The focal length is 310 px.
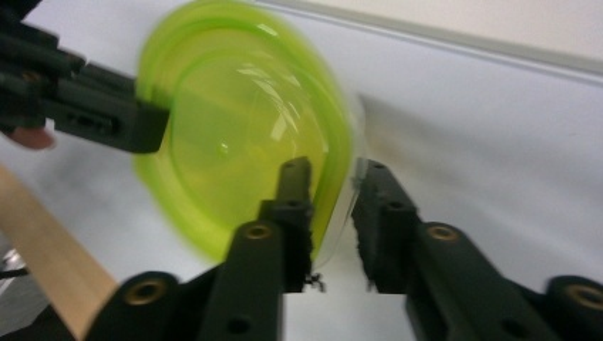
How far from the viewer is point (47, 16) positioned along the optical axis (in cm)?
33.9

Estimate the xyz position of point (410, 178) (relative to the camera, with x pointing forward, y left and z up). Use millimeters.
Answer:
(162, -57, -4)

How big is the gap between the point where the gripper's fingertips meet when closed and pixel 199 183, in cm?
5.7

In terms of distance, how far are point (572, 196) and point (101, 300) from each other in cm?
26.4

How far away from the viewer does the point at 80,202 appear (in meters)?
0.22

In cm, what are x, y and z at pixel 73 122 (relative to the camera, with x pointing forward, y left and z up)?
(12.4, 9.2, 1.9)

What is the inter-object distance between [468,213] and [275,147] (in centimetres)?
10.0

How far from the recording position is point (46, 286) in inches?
8.22

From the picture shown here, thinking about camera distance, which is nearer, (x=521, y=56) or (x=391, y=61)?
(x=521, y=56)

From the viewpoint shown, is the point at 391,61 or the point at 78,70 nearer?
the point at 78,70

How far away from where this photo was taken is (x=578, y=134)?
0.483 feet

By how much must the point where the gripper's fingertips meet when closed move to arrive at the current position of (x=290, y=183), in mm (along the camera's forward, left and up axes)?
(-25, 12, 3)

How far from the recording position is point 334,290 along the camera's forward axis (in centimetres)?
15.2

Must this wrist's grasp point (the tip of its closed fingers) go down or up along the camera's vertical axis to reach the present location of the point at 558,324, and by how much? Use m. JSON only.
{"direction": "down", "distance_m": 0.020}

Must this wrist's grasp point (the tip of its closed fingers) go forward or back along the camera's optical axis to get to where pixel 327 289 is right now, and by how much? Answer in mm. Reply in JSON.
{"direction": "forward", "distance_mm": 41}

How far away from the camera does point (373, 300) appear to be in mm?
146

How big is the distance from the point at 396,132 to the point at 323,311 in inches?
4.03

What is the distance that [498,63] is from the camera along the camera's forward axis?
17.2cm

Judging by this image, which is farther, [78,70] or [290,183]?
[78,70]

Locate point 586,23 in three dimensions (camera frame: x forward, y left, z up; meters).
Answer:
(0.152, -0.141, 0.073)

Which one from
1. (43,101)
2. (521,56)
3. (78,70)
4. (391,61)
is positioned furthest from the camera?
(391,61)

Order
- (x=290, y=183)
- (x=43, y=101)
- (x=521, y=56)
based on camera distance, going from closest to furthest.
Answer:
(x=290, y=183)
(x=43, y=101)
(x=521, y=56)

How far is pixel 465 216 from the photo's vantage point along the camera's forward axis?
14.8cm

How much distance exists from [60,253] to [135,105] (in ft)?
0.52

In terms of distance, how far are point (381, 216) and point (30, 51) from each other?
0.534 ft

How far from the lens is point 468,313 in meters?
0.05

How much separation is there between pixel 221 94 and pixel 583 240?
0.16 meters
